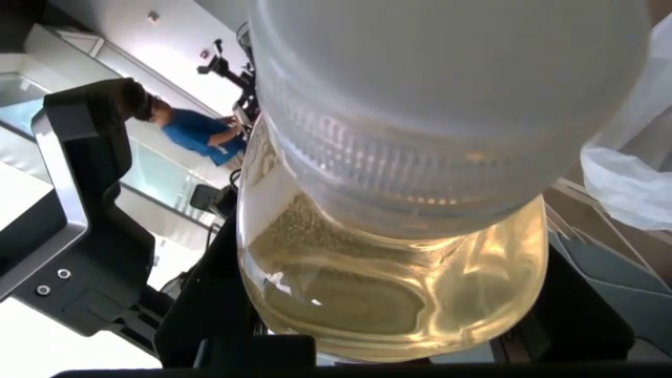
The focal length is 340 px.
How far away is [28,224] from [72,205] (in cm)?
4.6

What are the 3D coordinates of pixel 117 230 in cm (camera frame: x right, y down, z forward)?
(-16.7, 3.4, 26.0)

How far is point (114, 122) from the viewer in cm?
22.0

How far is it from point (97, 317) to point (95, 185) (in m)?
0.115

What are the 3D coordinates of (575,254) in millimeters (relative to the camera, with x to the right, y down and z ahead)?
(784, 221, 1096)

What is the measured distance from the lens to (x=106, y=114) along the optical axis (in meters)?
0.213

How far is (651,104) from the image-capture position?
520 millimetres

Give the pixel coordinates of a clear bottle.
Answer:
(420, 156)

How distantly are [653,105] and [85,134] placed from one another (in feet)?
2.363

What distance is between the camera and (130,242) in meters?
0.268

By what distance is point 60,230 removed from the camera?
24.0cm

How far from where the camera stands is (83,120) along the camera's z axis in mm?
199

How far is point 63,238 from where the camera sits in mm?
238

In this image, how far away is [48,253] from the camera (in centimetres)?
23.9

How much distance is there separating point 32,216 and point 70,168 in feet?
0.213
